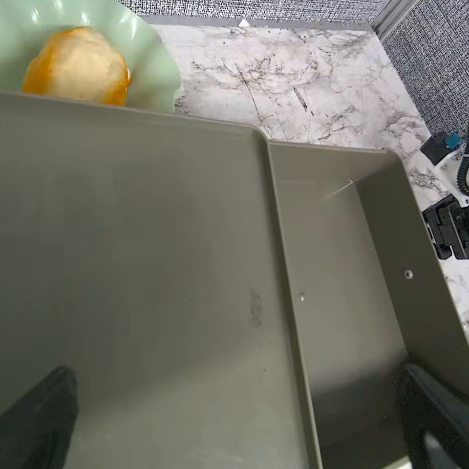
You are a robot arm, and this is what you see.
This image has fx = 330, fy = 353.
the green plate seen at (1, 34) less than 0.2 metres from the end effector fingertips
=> No
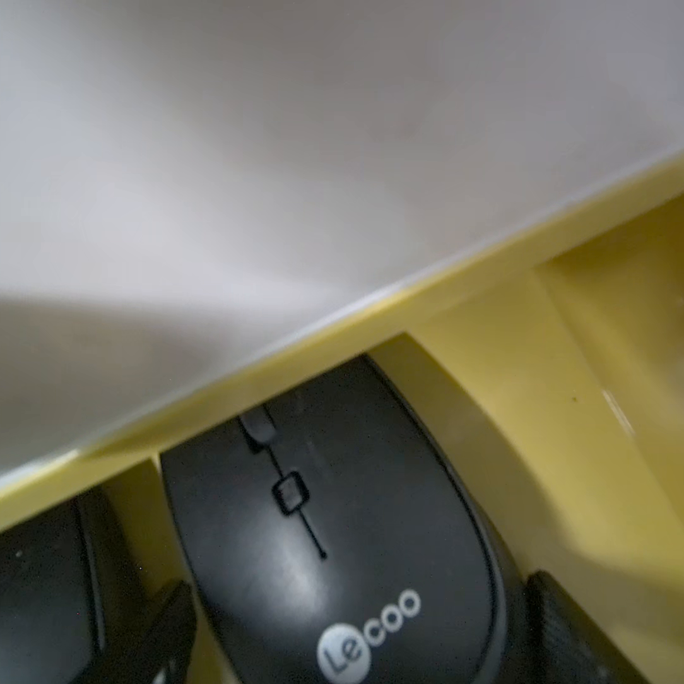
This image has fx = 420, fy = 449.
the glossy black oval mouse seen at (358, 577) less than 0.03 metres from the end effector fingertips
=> Yes
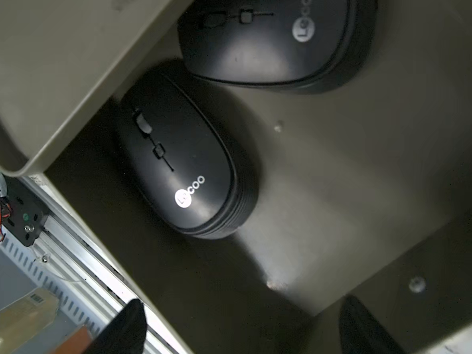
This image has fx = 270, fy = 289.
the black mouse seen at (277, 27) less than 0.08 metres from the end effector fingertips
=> No
